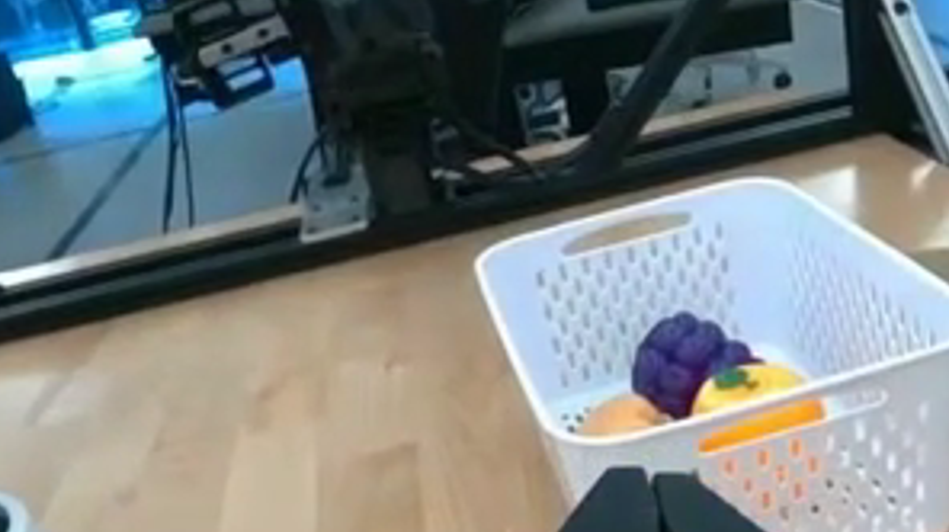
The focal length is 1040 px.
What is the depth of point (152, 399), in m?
0.608
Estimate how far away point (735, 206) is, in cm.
48.0
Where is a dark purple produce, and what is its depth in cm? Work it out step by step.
Pixel: (690, 350)
Opposite edges: (641, 394), (721, 330)
Size in the image = sqrt((721 - 641)^2 + (394 - 330)^2) = 102 px
Actual size ≈ 4.3 cm
Distance = focal length * actual size / size in the image = 1040 * 4.3 / 102 = 43.8 cm
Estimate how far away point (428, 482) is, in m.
0.468
